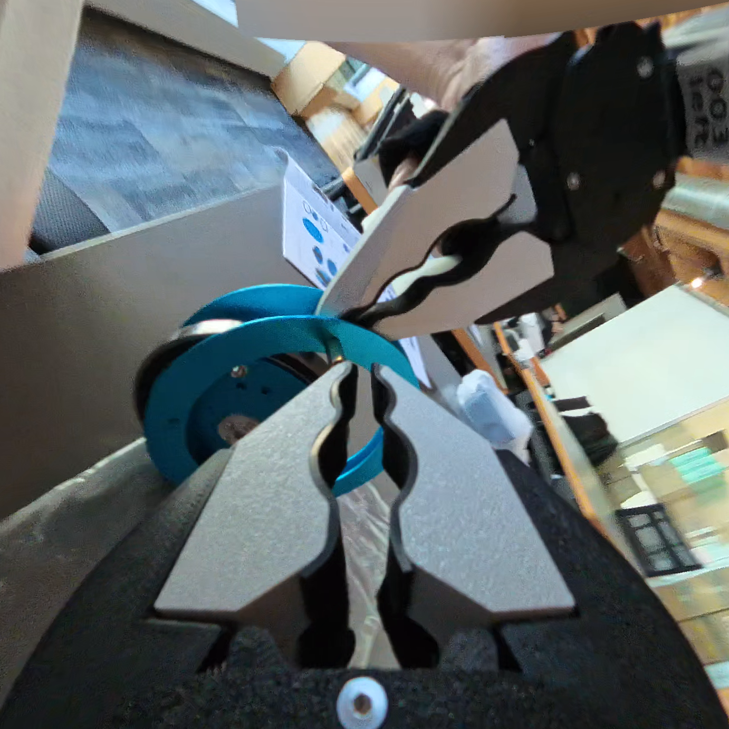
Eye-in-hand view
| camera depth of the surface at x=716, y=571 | 351.8 cm. |
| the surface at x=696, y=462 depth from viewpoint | 434.1 cm. |
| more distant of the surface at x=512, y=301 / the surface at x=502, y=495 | The surface at x=512, y=301. |
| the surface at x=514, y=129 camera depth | 16.1 cm. |
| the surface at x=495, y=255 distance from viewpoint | 17.3 cm. |
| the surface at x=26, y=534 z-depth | 14.1 cm. |
